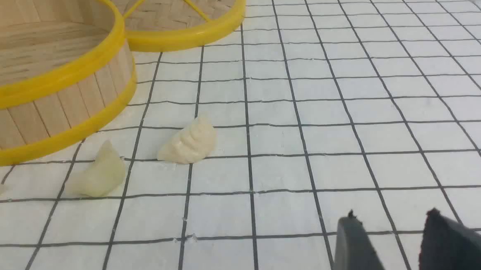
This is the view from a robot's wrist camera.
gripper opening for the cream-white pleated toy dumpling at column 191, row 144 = 1.1 inches.
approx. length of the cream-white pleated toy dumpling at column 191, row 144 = 1.8 inches.
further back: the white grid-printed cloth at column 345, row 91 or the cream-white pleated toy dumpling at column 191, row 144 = The white grid-printed cloth.
